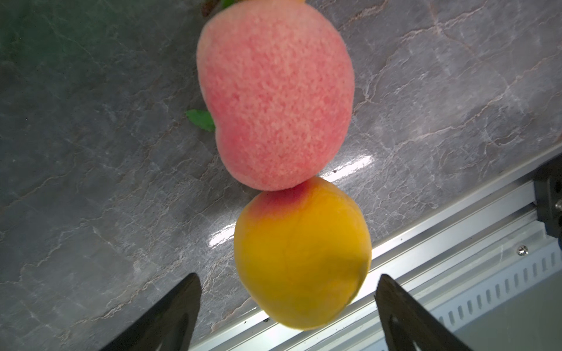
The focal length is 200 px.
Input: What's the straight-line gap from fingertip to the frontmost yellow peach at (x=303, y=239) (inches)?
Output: The gap is 1.0 inches.
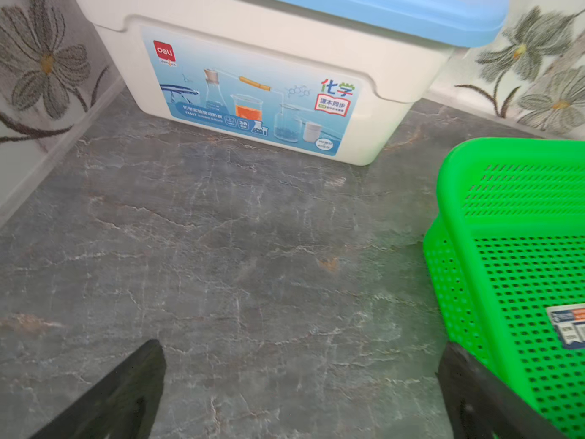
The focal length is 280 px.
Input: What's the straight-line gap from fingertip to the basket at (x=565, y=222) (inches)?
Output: The gap is 14.7 inches.
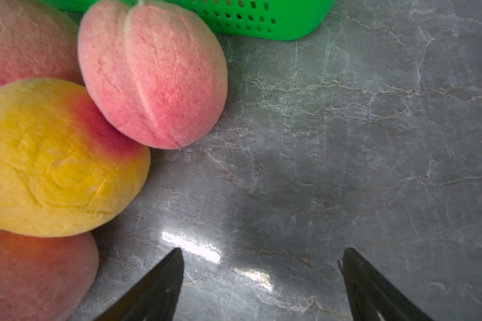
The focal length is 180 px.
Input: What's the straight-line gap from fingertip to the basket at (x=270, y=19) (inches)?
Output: The gap is 5.3 inches.
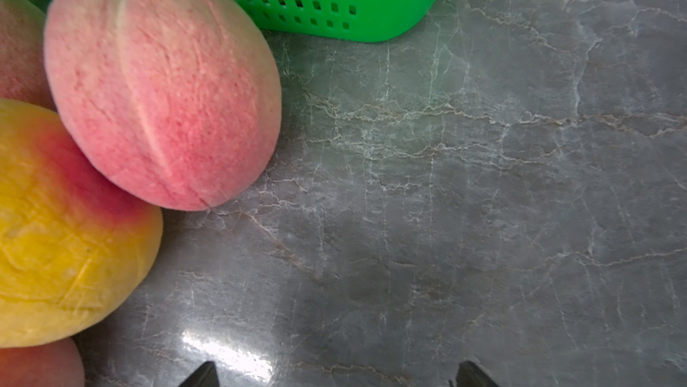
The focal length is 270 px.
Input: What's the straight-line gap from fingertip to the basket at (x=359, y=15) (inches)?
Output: The gap is 5.3 inches.
